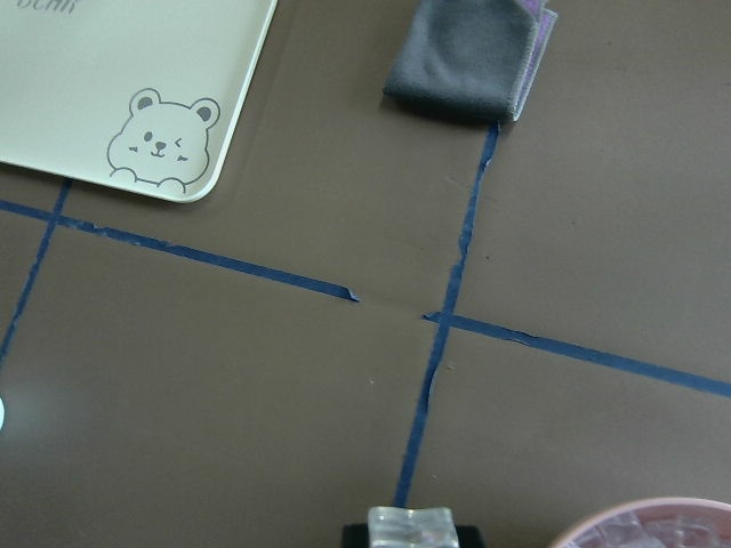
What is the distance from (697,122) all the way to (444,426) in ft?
1.045

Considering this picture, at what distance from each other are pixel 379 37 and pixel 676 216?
305 mm

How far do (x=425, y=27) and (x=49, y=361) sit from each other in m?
0.462

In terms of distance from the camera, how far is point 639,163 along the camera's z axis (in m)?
0.428

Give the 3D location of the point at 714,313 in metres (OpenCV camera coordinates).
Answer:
(0.260, 0.031, 0.394)

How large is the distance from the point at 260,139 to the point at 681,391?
409mm

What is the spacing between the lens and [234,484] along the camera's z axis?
0.433 meters

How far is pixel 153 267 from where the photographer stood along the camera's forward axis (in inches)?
19.32

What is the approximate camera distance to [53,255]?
0.515 meters

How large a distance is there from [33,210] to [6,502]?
0.276m

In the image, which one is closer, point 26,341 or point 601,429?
point 601,429

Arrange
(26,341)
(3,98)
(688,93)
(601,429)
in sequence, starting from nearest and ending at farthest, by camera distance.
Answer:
(601,429) < (688,93) < (26,341) < (3,98)

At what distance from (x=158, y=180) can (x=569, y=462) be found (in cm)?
43.6

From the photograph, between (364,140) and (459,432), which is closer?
(459,432)

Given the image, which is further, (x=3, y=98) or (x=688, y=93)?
(x=3, y=98)

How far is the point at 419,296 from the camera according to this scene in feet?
1.439

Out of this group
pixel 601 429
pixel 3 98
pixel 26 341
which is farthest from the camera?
pixel 3 98

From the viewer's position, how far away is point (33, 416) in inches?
18.91

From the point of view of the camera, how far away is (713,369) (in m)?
0.386

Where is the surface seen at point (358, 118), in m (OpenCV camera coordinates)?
(-0.008, -0.142, 0.485)

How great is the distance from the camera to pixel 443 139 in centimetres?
46.4

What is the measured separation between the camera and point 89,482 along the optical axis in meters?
0.457

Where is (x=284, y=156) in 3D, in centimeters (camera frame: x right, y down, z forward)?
(-7.6, -10.7, 49.0)
